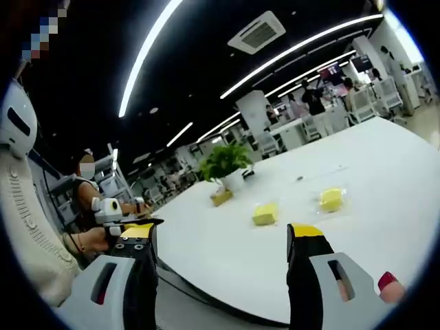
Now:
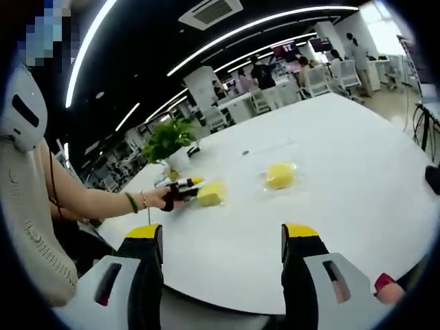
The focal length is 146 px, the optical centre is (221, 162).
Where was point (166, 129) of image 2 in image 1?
[224, 150]
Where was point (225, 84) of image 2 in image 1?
[275, 109]
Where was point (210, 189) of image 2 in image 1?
[265, 209]
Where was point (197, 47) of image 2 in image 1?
[248, 71]
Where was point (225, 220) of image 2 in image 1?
[278, 238]
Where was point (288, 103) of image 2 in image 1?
[337, 129]
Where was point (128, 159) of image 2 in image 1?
[177, 174]
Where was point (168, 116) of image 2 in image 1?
[220, 138]
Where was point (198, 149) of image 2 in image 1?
[252, 172]
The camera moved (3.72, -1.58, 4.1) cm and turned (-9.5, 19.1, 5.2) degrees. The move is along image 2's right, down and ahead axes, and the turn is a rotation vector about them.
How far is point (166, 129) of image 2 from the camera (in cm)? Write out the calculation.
Same point in image 1: (224, 150)
Lens distortion: small
Corrected for the turn = (224, 150) rotated by (9.5, -19.1, -5.2) degrees = (171, 126)
Shift in x = 171 − 166 = 5 px, too small to triangulate
Depth ≈ 80.6 cm
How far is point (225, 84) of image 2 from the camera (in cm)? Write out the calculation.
Same point in image 1: (275, 109)
Lens distortion: too large to triangulate
Depth ≈ 535.5 cm
